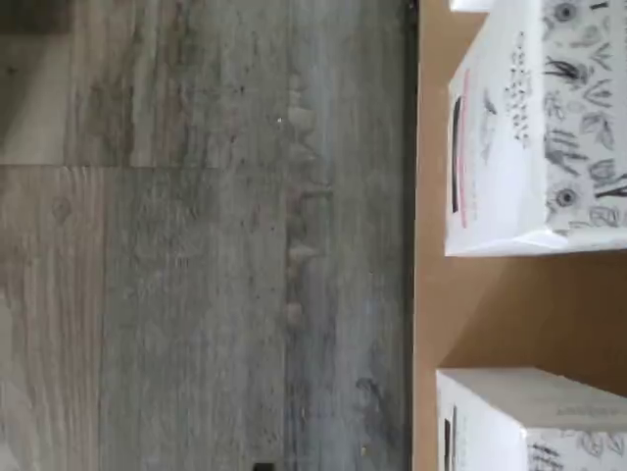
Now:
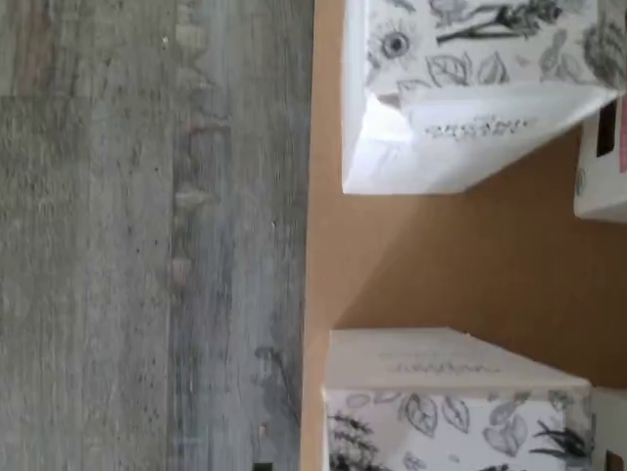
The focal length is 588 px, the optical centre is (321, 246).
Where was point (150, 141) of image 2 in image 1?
[267, 205]
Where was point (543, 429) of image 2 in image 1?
out of view
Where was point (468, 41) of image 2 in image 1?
[616, 197]
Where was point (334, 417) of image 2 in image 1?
[533, 446]
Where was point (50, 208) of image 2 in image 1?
[185, 261]
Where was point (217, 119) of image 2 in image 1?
[323, 186]
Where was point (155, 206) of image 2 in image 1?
[272, 260]
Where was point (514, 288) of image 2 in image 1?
[588, 334]
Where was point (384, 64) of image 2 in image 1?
[559, 210]
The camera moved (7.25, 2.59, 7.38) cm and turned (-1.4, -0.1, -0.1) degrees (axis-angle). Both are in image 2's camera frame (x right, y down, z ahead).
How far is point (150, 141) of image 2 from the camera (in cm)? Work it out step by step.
In image 1: (267, 205)
Lens distortion: small
Without the rotation = (267, 205) rotated by (1.4, 0.1, 0.1) degrees = (268, 190)
Shift in x = 268 - 150 = 118 px
Pixels from centre = 268 - 321 = -53 px
Depth = (focal length · move right - pixels from centre · move ahead) / shift = (588 · 7.25 - (-53) · 7.38) / 118 = (4263 - (-391.14)) / 118 = 4654.14 / 118 = 39.4 cm
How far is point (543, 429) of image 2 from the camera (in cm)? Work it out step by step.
In image 1: out of view, so can't triangulate
Depth by eye ≈ 13.4 cm
